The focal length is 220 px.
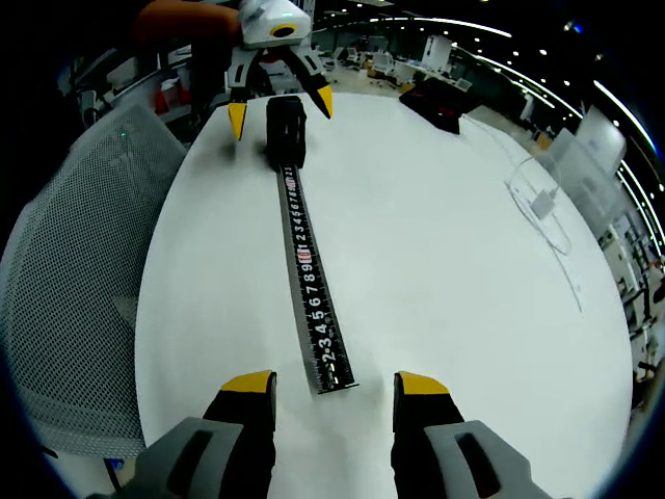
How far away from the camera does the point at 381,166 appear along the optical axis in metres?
0.273

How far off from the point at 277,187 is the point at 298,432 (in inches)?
9.23

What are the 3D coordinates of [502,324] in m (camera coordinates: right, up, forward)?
(0.167, -0.060, 0.167)

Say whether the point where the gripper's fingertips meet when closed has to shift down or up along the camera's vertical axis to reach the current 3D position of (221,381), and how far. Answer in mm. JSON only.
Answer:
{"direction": "down", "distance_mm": 20}

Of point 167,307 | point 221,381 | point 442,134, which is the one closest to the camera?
point 221,381

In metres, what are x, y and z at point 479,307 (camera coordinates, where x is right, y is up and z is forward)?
(0.139, -0.041, 0.176)

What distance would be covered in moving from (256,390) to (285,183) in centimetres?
19.9

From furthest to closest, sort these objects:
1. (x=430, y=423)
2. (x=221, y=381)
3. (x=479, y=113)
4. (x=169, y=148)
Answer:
(x=479, y=113) > (x=169, y=148) > (x=221, y=381) > (x=430, y=423)

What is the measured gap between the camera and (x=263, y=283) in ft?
0.556

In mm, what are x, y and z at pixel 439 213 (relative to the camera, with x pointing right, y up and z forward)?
(123, 61, 235)

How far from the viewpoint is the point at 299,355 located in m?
0.143

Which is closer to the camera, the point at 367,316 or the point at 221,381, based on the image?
the point at 221,381

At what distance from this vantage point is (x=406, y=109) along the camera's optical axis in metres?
0.453

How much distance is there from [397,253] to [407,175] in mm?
138

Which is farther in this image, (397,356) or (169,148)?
(169,148)

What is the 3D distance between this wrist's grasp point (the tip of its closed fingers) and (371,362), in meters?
0.031

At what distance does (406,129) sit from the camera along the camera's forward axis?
0.363m

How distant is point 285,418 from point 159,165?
375mm

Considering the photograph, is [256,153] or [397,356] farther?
[256,153]

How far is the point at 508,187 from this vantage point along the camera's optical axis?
1.030ft

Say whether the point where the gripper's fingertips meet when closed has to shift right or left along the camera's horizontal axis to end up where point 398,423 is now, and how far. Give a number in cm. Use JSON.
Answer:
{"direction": "right", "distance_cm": 2.2}

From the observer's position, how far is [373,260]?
0.627ft

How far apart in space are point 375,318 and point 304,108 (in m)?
0.448

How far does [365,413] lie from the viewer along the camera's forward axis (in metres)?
0.125

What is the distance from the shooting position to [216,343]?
139 mm

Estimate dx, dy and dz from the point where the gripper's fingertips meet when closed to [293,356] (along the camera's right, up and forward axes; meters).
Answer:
(-0.033, -0.002, 0.017)

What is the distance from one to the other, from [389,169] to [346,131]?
0.124m
